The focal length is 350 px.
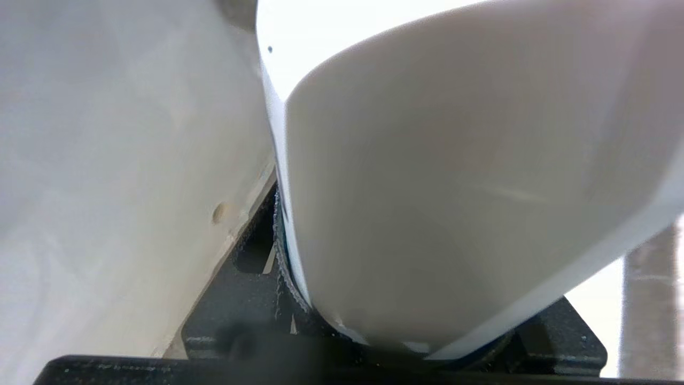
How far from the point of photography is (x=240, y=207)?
284mm

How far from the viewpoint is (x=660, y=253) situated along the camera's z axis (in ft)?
0.871

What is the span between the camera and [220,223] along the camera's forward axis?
268 millimetres

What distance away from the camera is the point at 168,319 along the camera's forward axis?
0.785 feet
